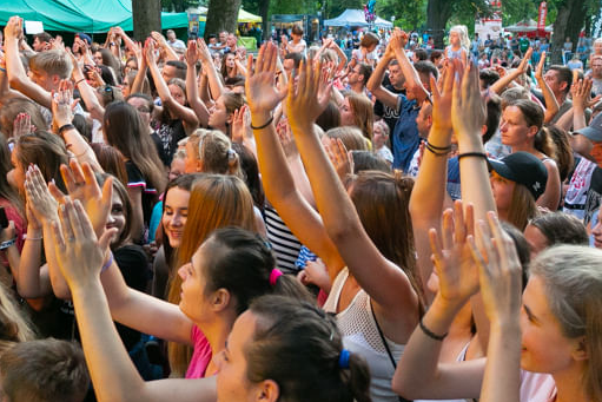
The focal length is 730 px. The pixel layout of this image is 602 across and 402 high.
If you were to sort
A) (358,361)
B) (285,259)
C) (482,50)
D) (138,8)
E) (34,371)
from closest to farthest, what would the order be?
(358,361) → (34,371) → (285,259) → (138,8) → (482,50)

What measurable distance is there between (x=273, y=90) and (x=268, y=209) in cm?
125

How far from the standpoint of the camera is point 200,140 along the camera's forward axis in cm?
437

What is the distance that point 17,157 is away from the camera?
407 centimetres

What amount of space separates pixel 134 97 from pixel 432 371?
5348 mm

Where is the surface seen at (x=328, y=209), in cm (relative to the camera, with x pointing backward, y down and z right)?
(-272, 3, 10)

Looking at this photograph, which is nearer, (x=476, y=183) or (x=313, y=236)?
(x=476, y=183)

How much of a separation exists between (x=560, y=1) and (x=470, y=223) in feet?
77.1

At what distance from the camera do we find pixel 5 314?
3017 millimetres

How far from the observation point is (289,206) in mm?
3114

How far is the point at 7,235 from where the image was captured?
12.5 feet

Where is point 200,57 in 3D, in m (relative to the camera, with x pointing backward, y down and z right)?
(-6.69, -1.30, -0.91)

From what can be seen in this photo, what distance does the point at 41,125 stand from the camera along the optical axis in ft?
18.1

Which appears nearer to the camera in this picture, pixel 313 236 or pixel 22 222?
pixel 313 236

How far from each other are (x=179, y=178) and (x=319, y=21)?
35.5 m

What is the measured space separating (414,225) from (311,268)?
63 cm

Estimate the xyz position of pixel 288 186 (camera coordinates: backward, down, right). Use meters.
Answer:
(-3.12, -0.06, -0.05)

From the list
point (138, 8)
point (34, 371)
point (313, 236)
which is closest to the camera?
point (34, 371)

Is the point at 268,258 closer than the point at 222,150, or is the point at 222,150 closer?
the point at 268,258

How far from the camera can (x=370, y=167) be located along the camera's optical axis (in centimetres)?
401

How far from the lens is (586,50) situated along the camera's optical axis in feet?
82.8

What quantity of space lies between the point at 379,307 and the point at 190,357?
2.70 ft

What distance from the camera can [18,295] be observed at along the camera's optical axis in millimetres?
3683
